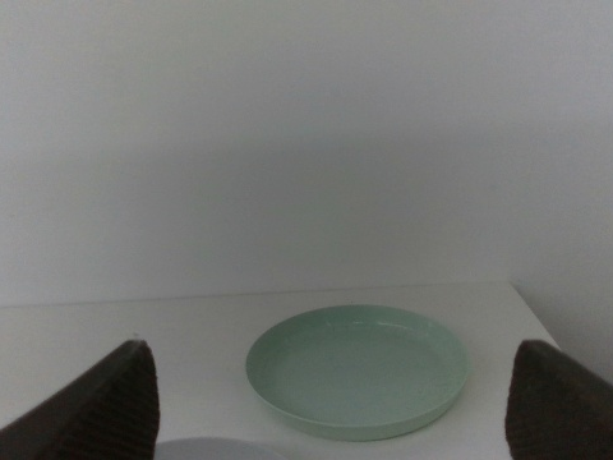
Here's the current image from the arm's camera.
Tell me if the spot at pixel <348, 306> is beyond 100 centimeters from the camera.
Nope

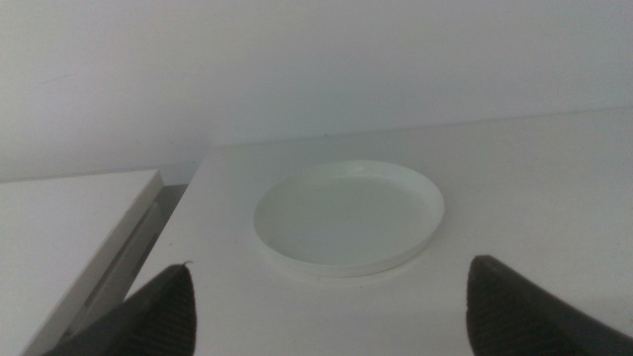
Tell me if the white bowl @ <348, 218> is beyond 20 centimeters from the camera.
Yep

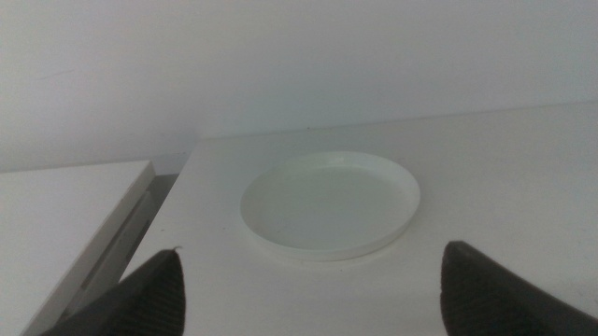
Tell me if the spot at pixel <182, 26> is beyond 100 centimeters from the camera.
Nope

